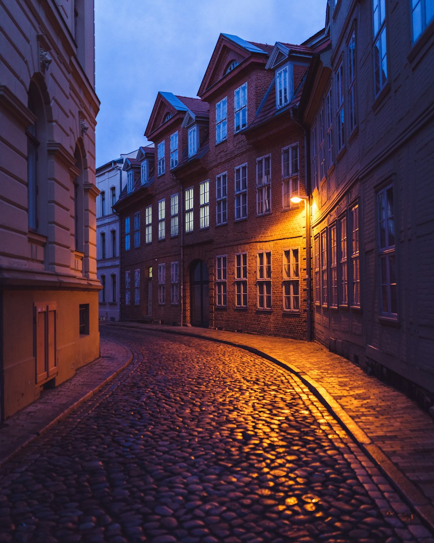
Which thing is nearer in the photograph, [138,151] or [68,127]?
[68,127]

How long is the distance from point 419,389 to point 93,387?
4.98m

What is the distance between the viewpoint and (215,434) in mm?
6211

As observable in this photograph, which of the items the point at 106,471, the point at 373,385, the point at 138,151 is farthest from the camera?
the point at 138,151

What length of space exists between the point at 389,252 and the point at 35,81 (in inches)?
245

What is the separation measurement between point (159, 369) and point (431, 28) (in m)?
8.14

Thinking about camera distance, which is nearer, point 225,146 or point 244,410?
point 244,410

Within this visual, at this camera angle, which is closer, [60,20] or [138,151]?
[60,20]

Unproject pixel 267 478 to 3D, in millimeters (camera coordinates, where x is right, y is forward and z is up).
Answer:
(429, 4723, -1734)

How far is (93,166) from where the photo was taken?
44.7 feet

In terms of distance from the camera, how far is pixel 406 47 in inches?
303

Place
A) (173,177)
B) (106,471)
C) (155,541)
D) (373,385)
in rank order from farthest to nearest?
1. (173,177)
2. (373,385)
3. (106,471)
4. (155,541)

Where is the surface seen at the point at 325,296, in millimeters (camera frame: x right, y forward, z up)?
(2985, 15492, -688)

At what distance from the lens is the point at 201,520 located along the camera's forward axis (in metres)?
3.84

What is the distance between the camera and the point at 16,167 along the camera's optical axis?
25.3ft

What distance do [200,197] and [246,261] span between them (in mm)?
5492

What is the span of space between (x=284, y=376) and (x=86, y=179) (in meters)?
6.35

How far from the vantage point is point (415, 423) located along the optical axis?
6.29 meters

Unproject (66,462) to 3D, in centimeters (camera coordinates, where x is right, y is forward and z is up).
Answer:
(-141, 527, -179)

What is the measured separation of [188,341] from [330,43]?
10.2 meters

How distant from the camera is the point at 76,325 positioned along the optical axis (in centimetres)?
1112

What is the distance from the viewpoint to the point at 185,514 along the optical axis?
3.95 metres

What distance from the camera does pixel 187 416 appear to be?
718 centimetres
